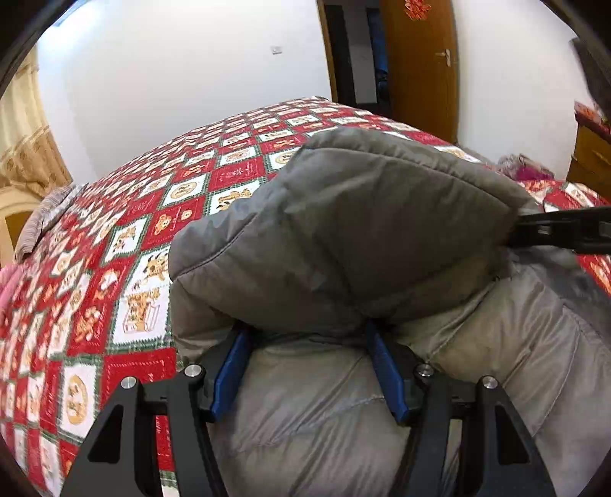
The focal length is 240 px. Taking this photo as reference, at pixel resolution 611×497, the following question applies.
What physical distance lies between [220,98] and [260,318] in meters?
1.93

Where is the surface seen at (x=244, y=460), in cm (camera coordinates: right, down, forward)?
(-2.7, 8.8, 7.4)

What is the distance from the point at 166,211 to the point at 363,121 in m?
0.49

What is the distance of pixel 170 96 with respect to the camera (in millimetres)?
1216

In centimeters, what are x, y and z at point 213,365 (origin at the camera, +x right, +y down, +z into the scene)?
(-3.7, 4.1, 8.3)

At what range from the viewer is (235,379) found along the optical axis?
0.296 feet

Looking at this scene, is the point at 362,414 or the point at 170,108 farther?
the point at 170,108

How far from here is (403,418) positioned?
63mm

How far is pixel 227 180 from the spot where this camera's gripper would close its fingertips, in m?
0.30

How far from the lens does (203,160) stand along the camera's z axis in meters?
0.47

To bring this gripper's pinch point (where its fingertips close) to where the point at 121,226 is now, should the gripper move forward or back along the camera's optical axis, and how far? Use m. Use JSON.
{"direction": "forward", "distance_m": 0.197}

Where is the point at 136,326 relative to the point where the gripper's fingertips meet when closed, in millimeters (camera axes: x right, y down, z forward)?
(-159, 25, 42)

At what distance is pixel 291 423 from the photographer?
85mm

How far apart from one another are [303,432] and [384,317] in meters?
0.07

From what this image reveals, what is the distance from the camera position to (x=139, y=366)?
0.471 feet

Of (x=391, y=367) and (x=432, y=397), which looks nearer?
(x=432, y=397)

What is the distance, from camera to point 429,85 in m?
1.37

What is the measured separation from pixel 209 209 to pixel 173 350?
7.98 inches

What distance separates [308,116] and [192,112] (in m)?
1.37

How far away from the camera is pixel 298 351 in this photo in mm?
113

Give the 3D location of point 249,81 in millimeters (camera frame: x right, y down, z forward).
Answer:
(-440, -1406, 1388)

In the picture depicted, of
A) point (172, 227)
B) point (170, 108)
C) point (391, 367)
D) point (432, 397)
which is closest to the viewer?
point (432, 397)

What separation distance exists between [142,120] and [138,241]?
1758mm

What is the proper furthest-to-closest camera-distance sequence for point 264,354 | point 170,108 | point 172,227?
point 170,108, point 172,227, point 264,354

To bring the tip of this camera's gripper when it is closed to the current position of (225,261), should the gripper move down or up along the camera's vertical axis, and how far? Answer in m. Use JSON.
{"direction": "up", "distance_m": 0.035}

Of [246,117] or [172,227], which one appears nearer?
[172,227]

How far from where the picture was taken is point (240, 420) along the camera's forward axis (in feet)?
0.28
